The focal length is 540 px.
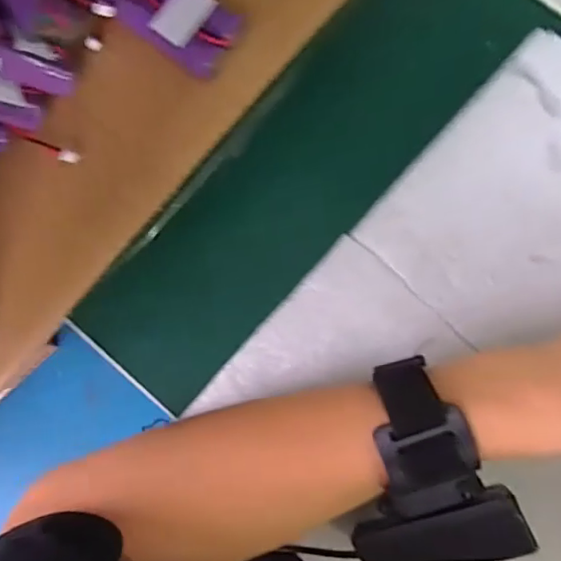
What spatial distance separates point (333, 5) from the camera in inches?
13.40

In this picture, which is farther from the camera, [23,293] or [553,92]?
[553,92]

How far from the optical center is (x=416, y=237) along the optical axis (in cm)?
30.9

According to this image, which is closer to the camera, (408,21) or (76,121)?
(76,121)

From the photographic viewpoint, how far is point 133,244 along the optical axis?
1.001 feet

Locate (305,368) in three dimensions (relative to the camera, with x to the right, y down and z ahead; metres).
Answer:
(0.010, 0.048, 0.291)

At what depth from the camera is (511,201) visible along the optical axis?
316 mm

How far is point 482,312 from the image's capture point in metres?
0.30

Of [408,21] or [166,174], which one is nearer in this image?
[166,174]

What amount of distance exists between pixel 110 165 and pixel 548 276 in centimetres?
23.4

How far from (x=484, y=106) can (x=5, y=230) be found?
0.871ft

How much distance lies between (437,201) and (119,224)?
169 mm

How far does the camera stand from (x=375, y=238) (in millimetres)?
308

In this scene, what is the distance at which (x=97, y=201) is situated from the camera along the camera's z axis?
0.30 m

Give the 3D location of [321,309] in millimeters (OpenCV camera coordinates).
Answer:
(18, 17, 297)

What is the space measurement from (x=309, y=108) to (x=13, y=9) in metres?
0.17

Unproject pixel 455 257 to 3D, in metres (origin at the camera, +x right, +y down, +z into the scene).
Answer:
(0.084, -0.008, 0.308)

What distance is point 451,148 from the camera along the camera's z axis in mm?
319

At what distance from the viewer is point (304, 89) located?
0.33 meters

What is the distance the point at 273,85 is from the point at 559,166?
151 mm

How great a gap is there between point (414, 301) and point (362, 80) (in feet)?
0.43
